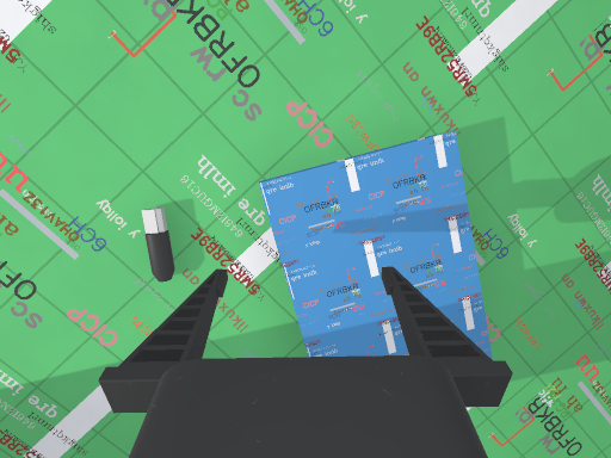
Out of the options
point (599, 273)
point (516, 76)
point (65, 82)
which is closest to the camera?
point (65, 82)

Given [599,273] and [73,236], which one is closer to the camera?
[73,236]

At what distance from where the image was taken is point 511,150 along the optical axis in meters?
0.242

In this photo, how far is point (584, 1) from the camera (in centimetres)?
22.9

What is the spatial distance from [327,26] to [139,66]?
0.386 feet

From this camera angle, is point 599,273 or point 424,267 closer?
point 424,267

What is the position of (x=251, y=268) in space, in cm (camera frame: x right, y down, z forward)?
(-3.7, 2.8, 23.8)

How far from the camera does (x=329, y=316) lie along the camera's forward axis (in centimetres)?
22.4

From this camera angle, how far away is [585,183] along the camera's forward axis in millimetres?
253

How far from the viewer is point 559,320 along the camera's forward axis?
272mm

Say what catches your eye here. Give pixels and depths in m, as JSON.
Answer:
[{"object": "plug", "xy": [159, 243], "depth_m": 0.215}, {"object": "book", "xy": [371, 233], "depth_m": 0.217}]

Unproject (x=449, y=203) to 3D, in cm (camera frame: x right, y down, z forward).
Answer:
(9.1, -1.6, 21.9)

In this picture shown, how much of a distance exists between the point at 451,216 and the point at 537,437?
0.222 meters

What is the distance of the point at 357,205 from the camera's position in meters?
0.212

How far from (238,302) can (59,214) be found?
0.127 metres

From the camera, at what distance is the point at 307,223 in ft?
0.693

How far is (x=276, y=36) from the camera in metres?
0.213

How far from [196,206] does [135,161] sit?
0.151 ft
